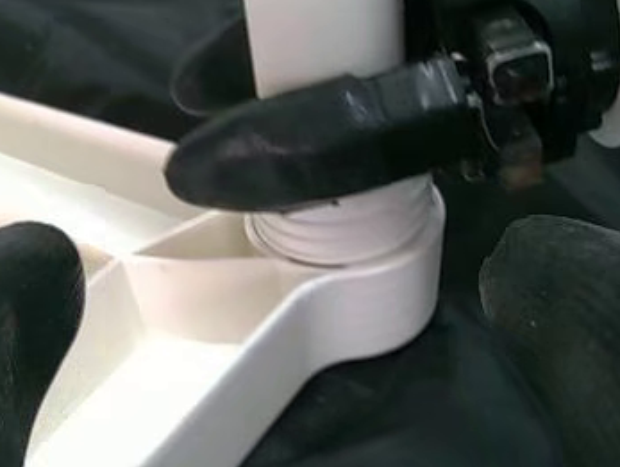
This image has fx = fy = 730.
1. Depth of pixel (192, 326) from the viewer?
Its depth is about 21.2 cm.
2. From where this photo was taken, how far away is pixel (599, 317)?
The camera is 8.0 cm from pixel (599, 317).
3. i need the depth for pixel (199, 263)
Somewhere near 20.8 cm.
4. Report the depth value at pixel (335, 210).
I'd say 19.0 cm.
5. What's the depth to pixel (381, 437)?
It's about 19.3 cm away.
